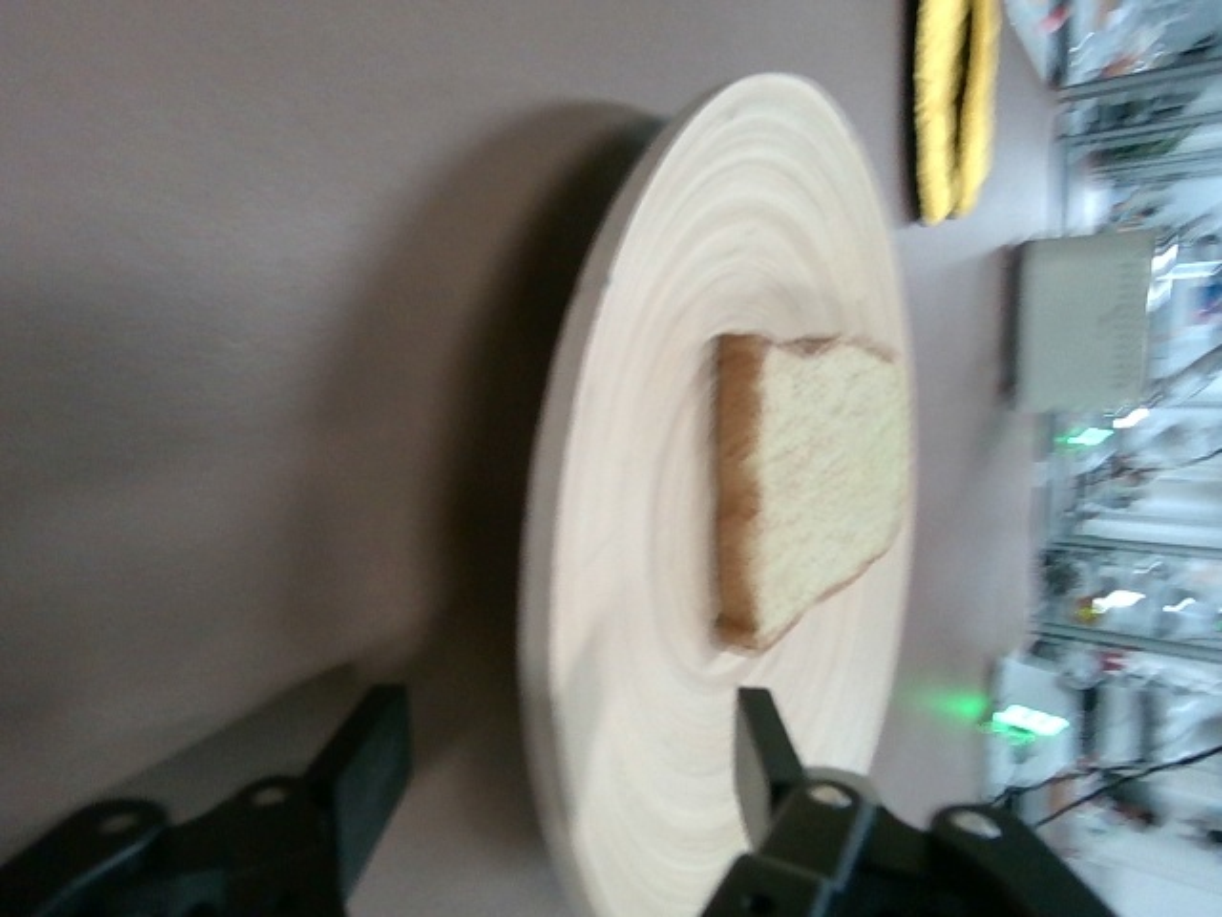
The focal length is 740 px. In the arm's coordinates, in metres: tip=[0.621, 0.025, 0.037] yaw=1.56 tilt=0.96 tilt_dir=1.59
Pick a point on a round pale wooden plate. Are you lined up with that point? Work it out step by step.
Round pale wooden plate: pixel (745, 228)
Spot straight below the gripper: (563, 744)
Error right in the image ≈ 0.122 m
Error up in the image ≈ 0.140 m
Image right, in the arm's axes = (cos(yaw), sin(yaw)) = (cos(1.56), sin(1.56)) = (0.011, 1.000)
Image up, in the arm's axes = (-sin(yaw), cos(yaw)) = (-1.000, 0.011)
Move = error right × image right + error up × image up = 0.122 × (0.011, 1.000) + 0.140 × (-1.000, 0.011) = (-0.139, 0.124) m
Goal = tip + move = (0.621, 0.025) + (-0.139, 0.124) = (0.482, 0.149) m
Length of the move = √((-0.139)² + 0.124²) = 0.186 m
Lined up (within 0.02 m)? 0.186 ≥ 0.02, so no
